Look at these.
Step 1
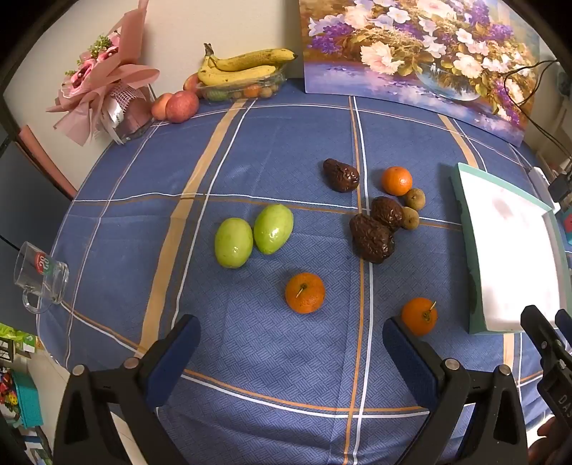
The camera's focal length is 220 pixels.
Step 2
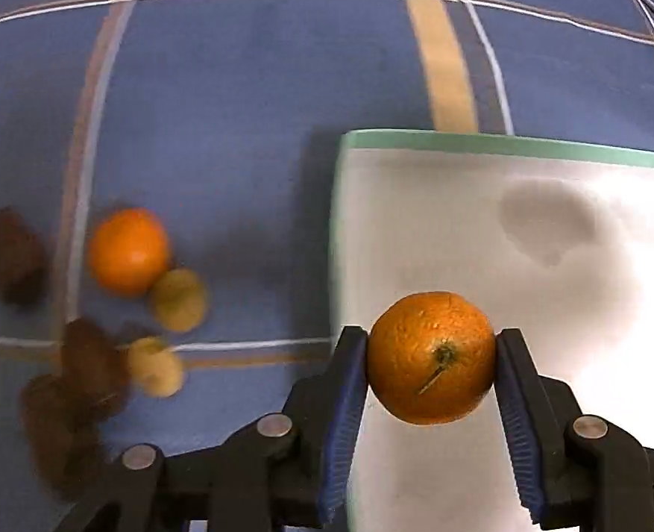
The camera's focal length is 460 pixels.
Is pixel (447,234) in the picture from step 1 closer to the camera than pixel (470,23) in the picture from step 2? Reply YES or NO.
YES.
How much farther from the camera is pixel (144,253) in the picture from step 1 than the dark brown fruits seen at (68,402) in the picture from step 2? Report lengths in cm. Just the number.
7.6
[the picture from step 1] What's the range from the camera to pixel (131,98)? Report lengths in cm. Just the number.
27.4
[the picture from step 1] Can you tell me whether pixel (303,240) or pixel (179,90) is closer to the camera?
pixel (303,240)
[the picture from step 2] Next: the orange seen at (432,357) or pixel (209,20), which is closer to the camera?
orange seen at (432,357)
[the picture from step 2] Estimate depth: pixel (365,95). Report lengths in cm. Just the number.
24.1
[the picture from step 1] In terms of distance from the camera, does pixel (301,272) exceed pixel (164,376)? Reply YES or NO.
YES.
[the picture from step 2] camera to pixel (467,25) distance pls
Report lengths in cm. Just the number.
26.4
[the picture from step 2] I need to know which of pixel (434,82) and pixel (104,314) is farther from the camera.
pixel (434,82)
